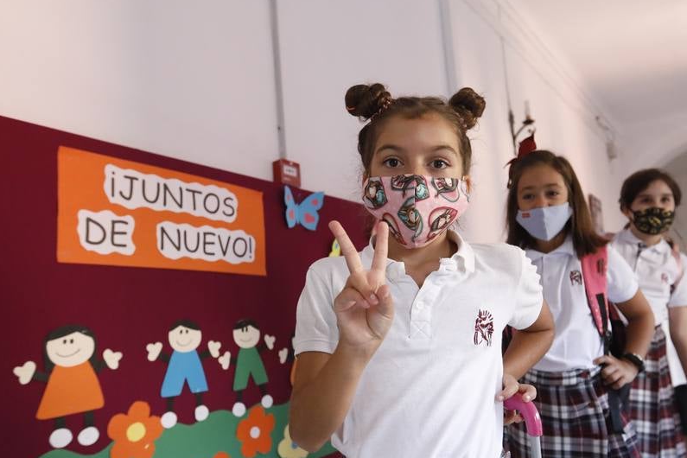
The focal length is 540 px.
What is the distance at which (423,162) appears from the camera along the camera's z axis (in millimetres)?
1030

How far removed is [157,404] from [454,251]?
0.84m

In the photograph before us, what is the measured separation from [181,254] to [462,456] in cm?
91

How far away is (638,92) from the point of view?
20.9ft

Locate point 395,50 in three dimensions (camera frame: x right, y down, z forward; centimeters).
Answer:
(26, -85, 269)

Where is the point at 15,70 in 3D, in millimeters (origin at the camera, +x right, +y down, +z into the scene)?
(-706, -338, 1280)

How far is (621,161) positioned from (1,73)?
7.62 metres

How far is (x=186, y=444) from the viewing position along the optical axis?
4.64ft

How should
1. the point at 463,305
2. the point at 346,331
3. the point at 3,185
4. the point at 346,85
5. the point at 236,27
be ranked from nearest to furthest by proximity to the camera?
the point at 346,331 → the point at 463,305 → the point at 3,185 → the point at 236,27 → the point at 346,85

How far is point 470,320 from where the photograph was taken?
3.21 ft

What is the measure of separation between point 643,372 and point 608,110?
226 inches

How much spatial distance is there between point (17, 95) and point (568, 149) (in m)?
4.90

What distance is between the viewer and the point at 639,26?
15.7 feet

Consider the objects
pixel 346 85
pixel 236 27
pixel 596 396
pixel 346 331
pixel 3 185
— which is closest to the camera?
pixel 346 331

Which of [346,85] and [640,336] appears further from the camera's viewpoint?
[346,85]

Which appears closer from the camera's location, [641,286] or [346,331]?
[346,331]

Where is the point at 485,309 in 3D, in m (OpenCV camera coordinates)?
(0.27, 0.15, 1.00)

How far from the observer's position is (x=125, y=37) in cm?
151

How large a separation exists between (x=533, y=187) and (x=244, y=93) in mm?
961

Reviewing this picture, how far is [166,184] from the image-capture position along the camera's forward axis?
1489mm

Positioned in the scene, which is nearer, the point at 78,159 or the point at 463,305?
the point at 463,305

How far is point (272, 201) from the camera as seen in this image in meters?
1.79

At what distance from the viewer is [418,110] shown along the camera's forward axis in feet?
3.52
